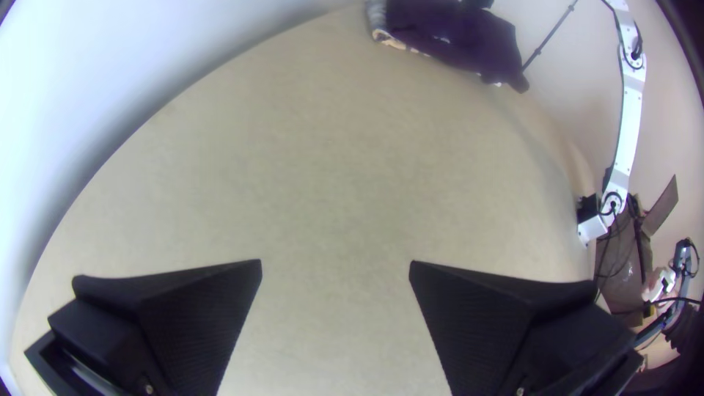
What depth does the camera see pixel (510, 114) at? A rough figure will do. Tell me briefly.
15 in, roughly.

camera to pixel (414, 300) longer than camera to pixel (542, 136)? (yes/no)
no

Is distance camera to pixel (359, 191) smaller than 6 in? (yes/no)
no

